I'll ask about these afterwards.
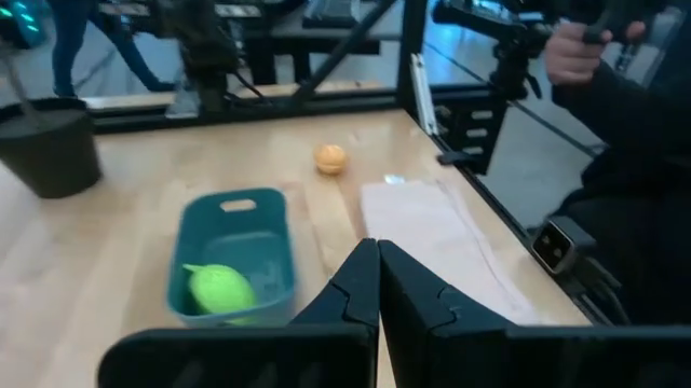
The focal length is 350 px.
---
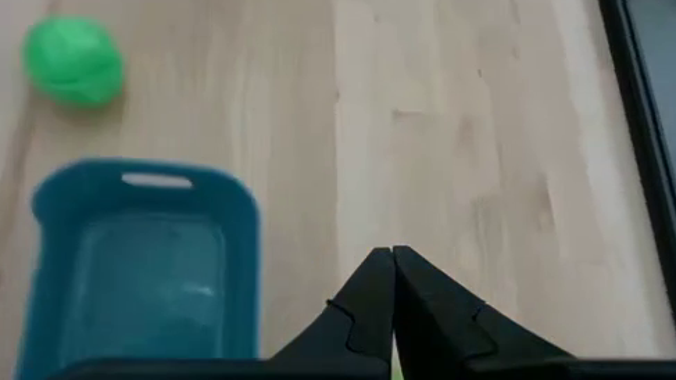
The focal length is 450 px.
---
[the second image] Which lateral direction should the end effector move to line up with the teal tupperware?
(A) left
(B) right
(A)

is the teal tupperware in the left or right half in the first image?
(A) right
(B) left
(B)

